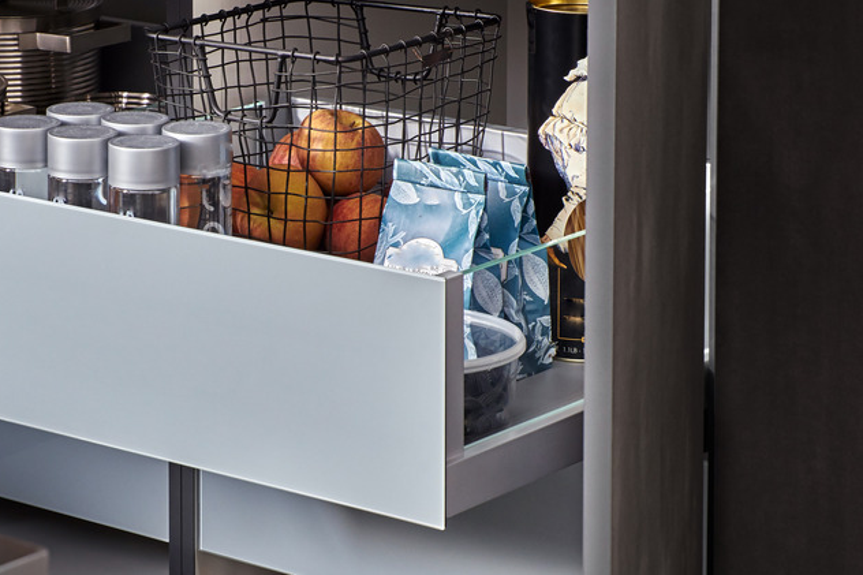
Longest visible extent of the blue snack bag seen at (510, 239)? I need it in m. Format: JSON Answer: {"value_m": 0.16}
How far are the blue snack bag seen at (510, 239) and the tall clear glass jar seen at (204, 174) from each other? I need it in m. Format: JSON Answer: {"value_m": 0.24}
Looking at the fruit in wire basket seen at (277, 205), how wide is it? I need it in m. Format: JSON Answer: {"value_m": 0.08}
